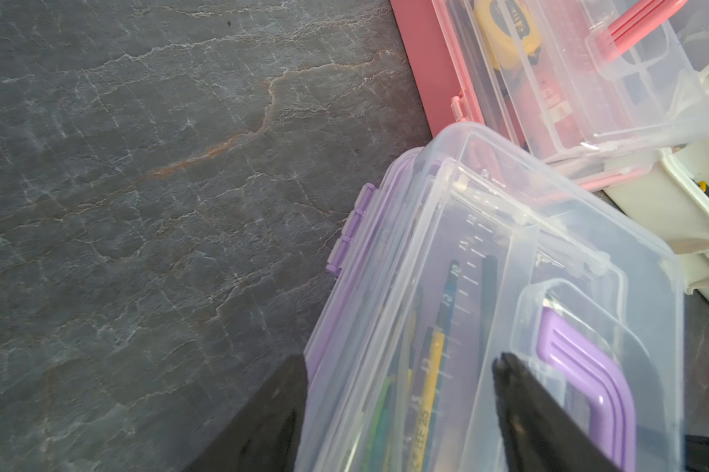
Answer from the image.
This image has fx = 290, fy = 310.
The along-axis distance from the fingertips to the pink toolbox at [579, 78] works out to 11.9 centimetres.
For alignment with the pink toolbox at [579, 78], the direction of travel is right.
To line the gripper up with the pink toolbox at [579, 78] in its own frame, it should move 10.5 centimetres right and 7.3 centimetres up.
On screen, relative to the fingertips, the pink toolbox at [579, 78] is higher.
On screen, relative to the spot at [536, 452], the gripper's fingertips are higher.
